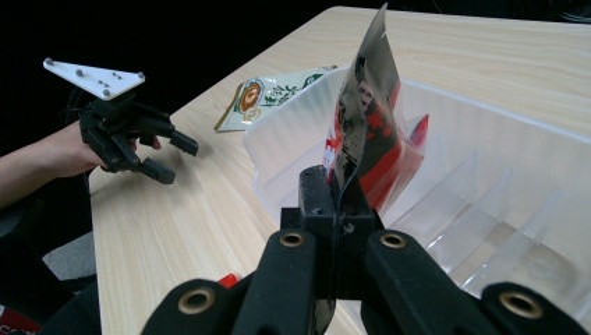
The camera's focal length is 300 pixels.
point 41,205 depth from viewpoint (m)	0.43
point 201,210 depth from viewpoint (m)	0.36
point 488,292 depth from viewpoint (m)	0.06
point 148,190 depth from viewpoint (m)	0.44
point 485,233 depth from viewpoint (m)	0.22
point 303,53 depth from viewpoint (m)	0.56
